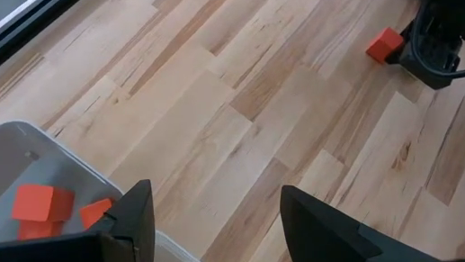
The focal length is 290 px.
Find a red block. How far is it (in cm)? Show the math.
Position in the image: (44, 202)
Opposite edges: (15, 201), (72, 206)
Span in pixels = sqrt((72 - 15)**2 + (206 - 201)**2) = 57 px
Actual span ~ 5.5 cm
Distance from the camera = focal length * actual span / span in pixels = 290 * 5.5 / 57 = 28.0 cm
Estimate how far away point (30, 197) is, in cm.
25.5
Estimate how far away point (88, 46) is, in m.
0.361
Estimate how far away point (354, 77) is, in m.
0.407
